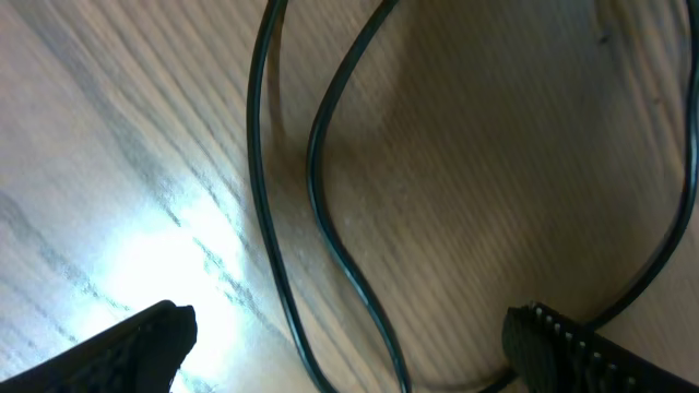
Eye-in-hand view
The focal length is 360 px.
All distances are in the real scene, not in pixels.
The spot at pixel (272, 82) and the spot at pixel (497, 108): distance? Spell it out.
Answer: Ten centimetres.
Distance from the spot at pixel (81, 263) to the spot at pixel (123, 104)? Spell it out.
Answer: Seven centimetres.
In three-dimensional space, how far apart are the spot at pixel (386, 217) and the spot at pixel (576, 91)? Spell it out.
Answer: Ten centimetres.
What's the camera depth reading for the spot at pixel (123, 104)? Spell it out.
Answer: Thirteen centimetres.
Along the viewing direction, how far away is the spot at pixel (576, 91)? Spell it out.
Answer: Sixteen centimetres.
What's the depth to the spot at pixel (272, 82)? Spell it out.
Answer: Fourteen centimetres.
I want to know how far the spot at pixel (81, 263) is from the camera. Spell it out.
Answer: Fourteen centimetres.
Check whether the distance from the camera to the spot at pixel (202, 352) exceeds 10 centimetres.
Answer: Yes.
